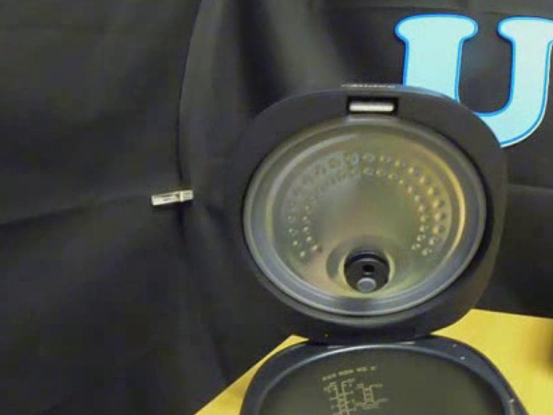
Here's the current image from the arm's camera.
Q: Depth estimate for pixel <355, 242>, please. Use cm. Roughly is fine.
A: 38 cm
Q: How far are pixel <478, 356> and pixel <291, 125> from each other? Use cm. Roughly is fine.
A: 28 cm
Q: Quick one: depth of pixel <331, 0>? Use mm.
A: 860 mm
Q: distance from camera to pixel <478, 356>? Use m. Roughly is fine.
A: 0.33 m
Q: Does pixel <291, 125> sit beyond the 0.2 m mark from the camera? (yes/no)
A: yes
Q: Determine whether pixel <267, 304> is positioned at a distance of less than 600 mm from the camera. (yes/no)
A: yes
